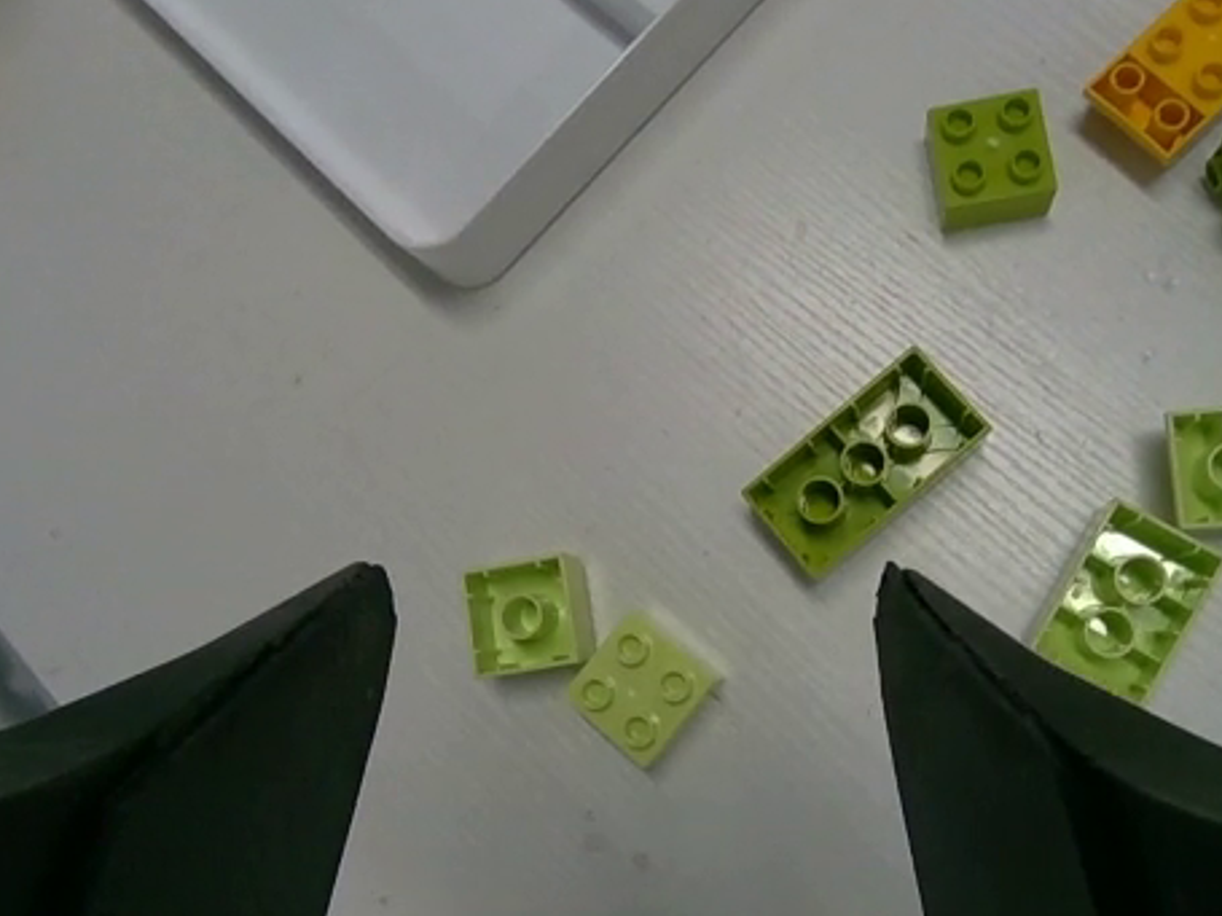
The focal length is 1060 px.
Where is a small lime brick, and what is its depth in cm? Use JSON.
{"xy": [643, 686], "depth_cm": 29.4}
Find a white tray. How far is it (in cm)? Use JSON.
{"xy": [452, 1], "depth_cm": 35.9}
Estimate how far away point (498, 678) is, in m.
0.321
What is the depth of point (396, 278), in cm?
34.9
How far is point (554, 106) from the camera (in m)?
0.346
